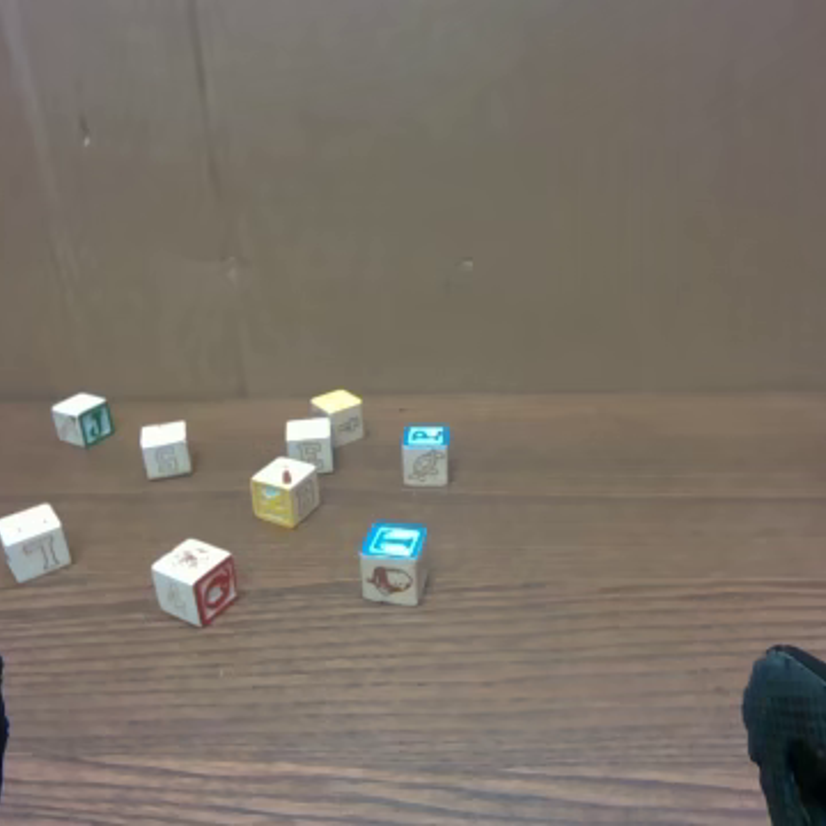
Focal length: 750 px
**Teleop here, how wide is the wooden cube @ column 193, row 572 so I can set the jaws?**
Roughly 44 mm

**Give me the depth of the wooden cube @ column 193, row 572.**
Roughly 378 mm

